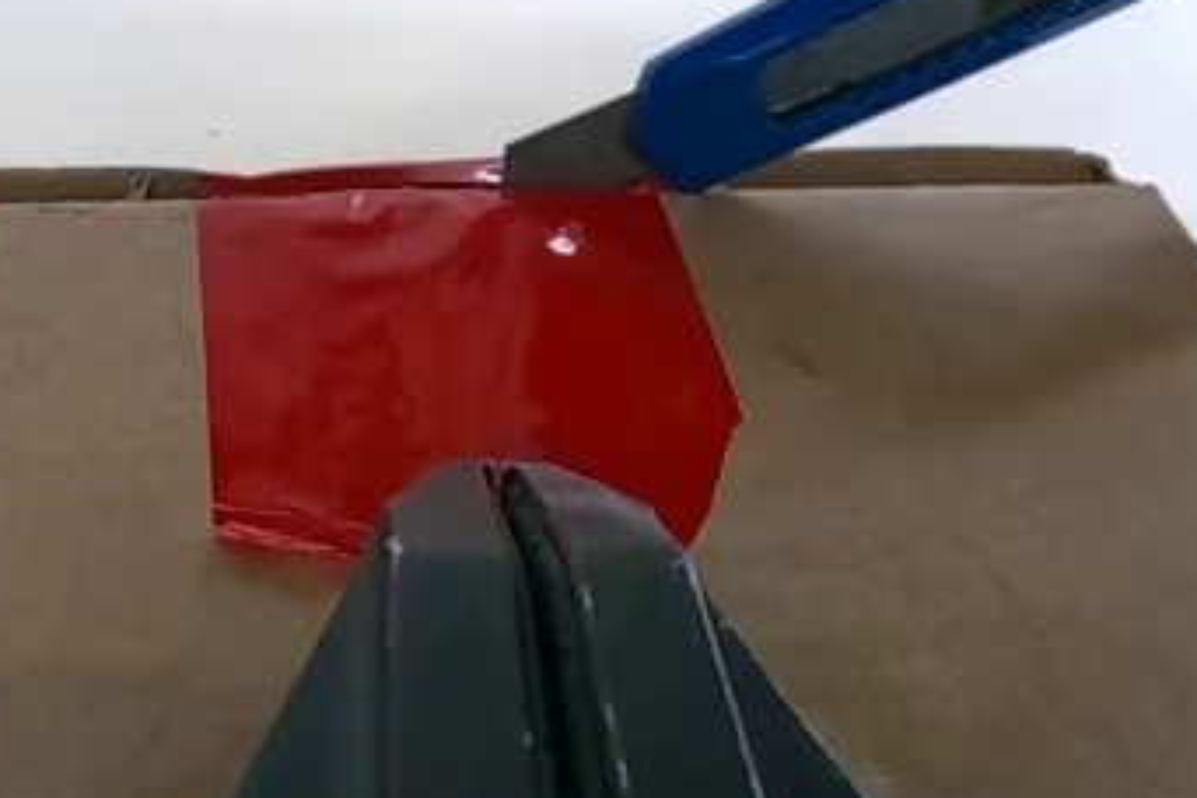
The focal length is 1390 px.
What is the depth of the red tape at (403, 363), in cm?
12.7
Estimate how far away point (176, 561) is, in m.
0.108
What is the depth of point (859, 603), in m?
0.112
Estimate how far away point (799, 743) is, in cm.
6.7
